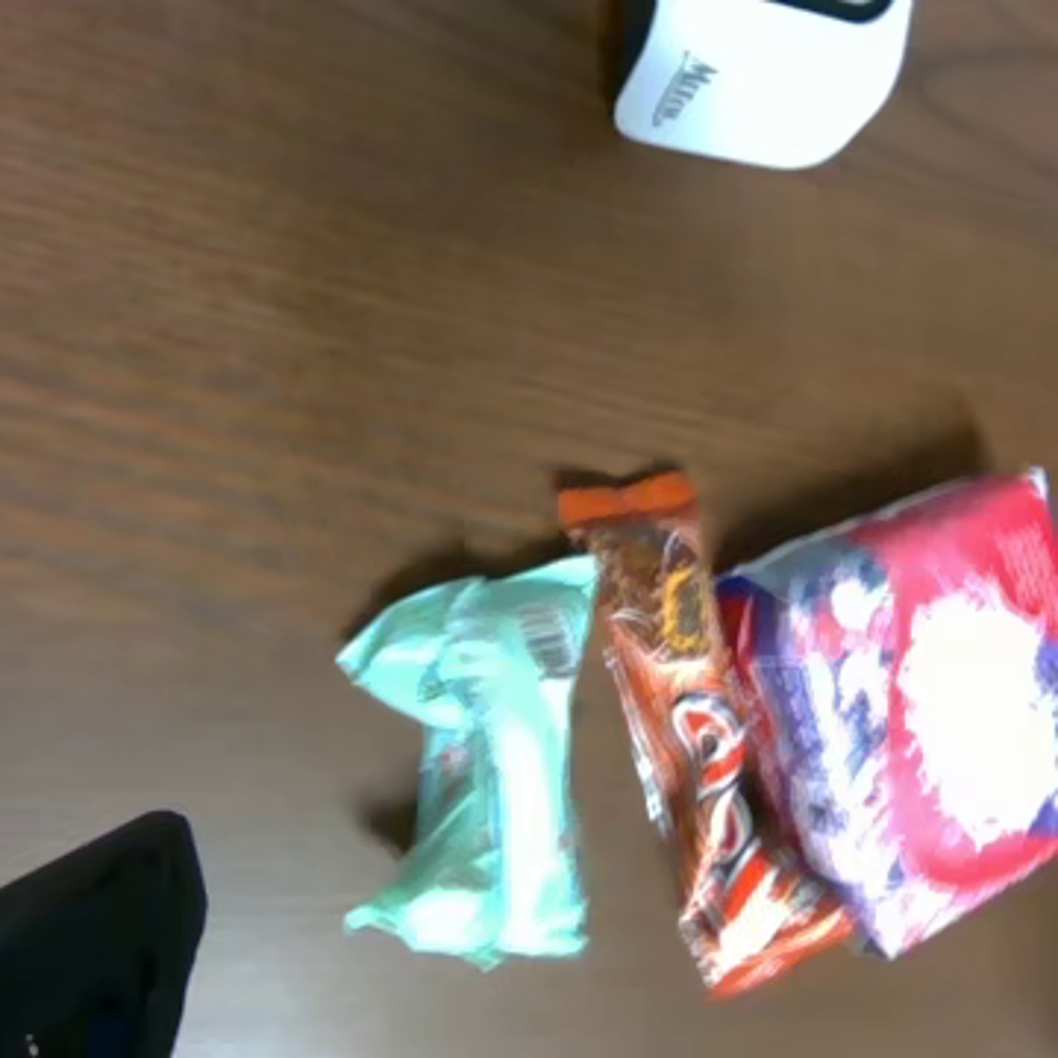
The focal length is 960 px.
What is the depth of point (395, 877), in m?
0.271
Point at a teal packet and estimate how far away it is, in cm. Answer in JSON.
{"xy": [465, 656], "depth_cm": 26.8}
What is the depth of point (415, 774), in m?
0.299
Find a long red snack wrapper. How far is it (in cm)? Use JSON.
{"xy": [759, 915], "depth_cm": 29.4}
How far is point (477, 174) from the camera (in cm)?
31.6
